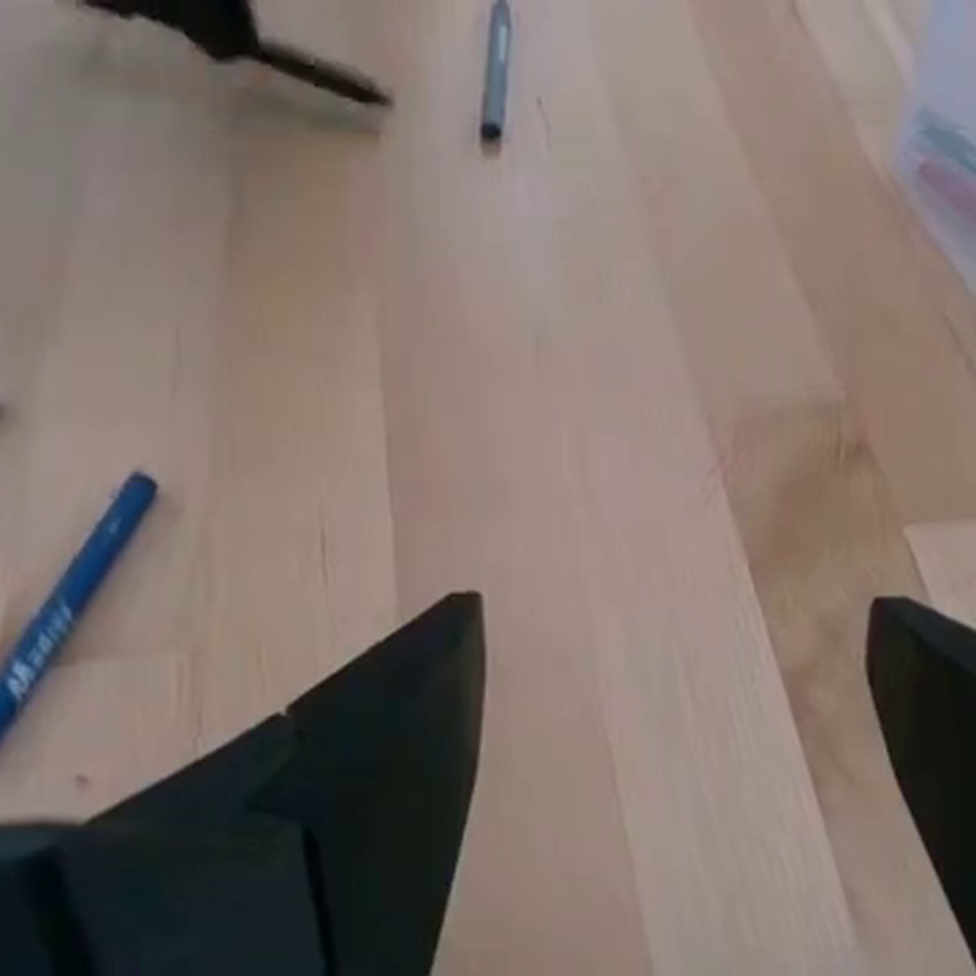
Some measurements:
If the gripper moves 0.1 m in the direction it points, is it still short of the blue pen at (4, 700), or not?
no

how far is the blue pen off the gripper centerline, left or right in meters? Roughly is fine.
left: 0.14 m

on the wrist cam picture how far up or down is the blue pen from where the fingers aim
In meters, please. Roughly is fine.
down: 0.06 m

